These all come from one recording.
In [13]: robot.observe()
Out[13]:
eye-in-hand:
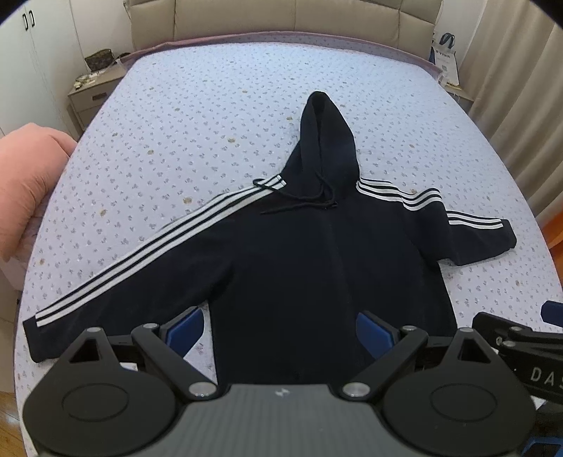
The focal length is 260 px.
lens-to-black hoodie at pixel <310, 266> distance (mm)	505
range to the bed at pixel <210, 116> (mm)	720
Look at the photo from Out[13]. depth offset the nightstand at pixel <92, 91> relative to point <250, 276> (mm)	547
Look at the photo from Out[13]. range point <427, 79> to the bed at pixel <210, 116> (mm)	1297
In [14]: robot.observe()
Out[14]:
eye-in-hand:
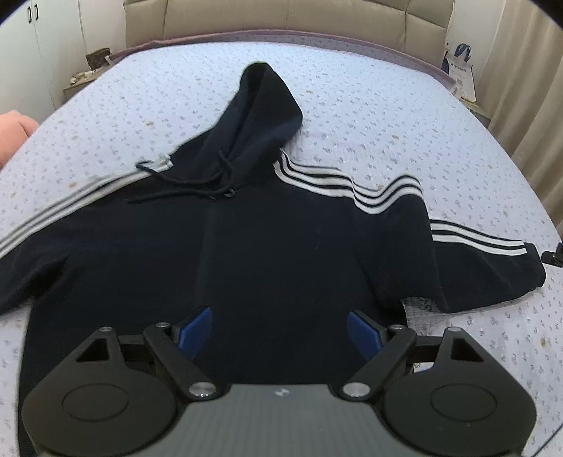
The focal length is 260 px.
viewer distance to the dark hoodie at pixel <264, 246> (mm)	332
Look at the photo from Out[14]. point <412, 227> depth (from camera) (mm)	303
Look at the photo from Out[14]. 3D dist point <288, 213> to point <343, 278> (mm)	119
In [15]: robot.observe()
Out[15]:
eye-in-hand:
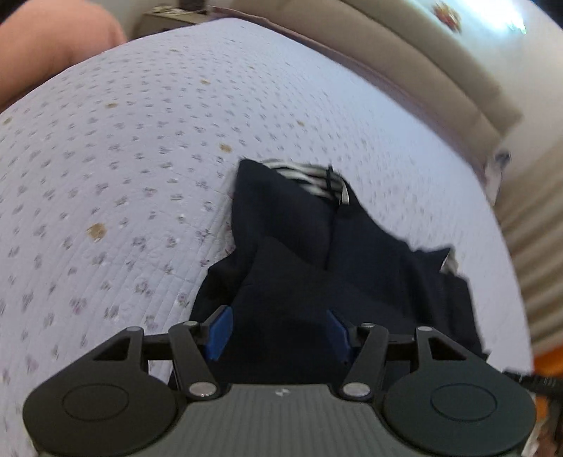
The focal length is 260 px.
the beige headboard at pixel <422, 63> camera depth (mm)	1013
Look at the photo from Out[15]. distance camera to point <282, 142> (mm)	458
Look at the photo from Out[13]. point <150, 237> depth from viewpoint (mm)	495
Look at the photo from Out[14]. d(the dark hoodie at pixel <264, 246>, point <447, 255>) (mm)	277
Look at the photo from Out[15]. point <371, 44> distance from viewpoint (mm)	1005
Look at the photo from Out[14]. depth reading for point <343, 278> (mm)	314
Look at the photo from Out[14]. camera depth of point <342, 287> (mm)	307
